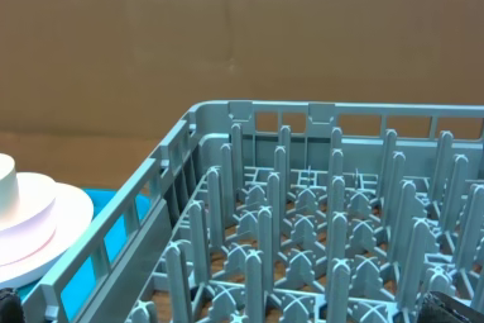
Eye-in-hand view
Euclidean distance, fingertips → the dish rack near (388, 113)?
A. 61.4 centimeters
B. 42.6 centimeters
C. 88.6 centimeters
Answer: B
